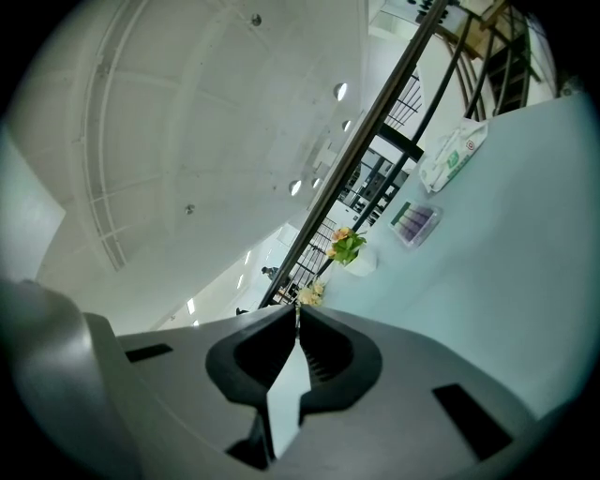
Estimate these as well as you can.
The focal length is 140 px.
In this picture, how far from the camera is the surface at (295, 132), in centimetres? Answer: 398.6 cm.
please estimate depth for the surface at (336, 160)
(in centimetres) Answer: 587.0 cm.
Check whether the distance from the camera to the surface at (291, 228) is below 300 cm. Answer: No.
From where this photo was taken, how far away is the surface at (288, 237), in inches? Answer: 245.4 in.
